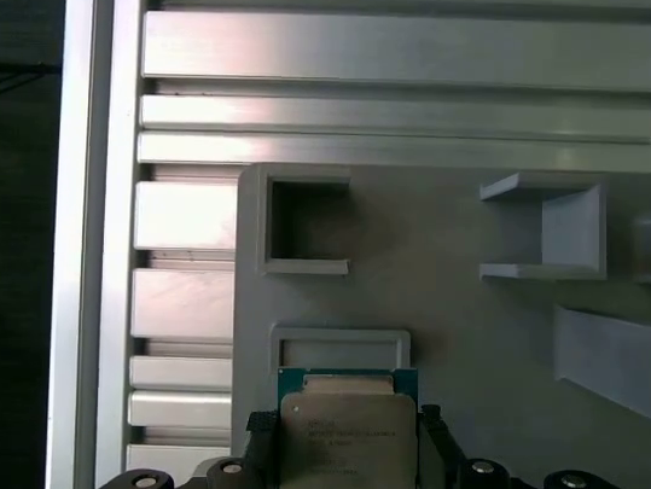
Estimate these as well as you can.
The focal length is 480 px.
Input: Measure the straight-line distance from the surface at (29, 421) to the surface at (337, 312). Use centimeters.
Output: 113.2 centimeters
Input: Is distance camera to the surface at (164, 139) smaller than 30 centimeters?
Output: yep
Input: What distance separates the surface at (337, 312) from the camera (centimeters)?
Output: 21.0 centimeters
